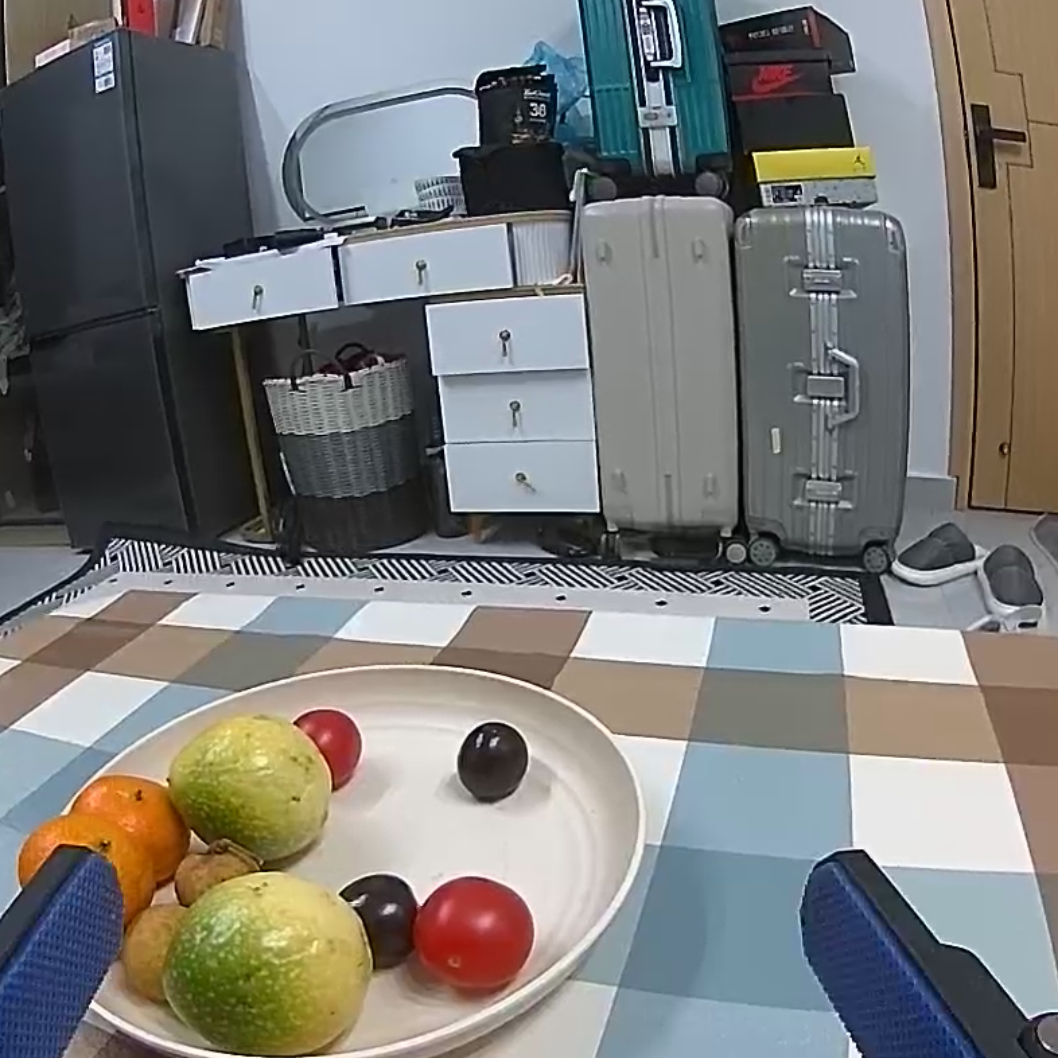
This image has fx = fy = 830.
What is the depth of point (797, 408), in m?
1.47
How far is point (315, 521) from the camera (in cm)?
195.2
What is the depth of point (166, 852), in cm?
25.1
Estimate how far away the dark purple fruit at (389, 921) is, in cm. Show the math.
Real span ~ 2.5 cm
Edge pixels: (368, 876), (407, 958)
Apparent span = sqrt((407 - 368)**2 + (958 - 876)**2) = 91 px
Depth = focal length * real span / apparent span = 830 * 2.5 / 91 = 22.8 cm
